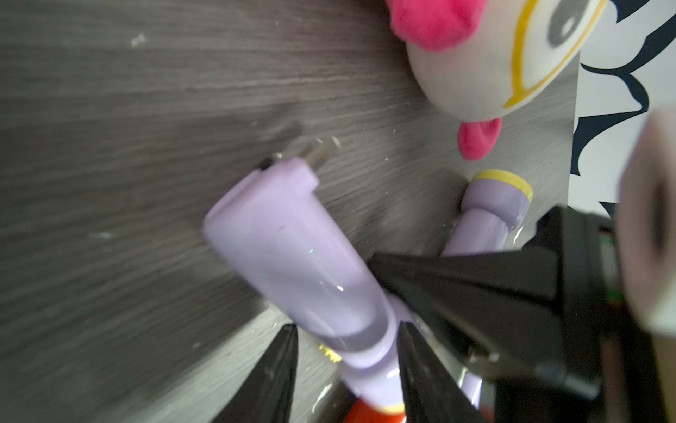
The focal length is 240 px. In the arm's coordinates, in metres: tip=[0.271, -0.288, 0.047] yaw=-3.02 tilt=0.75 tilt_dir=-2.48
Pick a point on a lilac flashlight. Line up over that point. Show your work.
Lilac flashlight: at (292, 263)
Spot straight below the gripper: (344, 336)
Gap right in the image ≈ -0.024 m
Gap up in the image ≈ 0.035 m
Image right, in the arm's axes = (cos(yaw), sin(yaw)) = (cos(-3.02), sin(-3.02)) = (-0.993, -0.121)
Image up, in the arm's axes = (-sin(yaw), cos(yaw)) = (0.121, -0.993)
Move = gap right * image right + gap up * image up = -0.024 * (-0.993, -0.121) + 0.035 * (0.121, -0.993) = (0.028, -0.032) m
Target = tip + move = (0.271, -0.288) + (0.028, -0.032) = (0.299, -0.320) m
Distance to move = sqrt(0.028^2 + (-0.032)^2) = 0.043 m
Lined up before the move (within 0.02 m)? 0.043 >= 0.02, so no
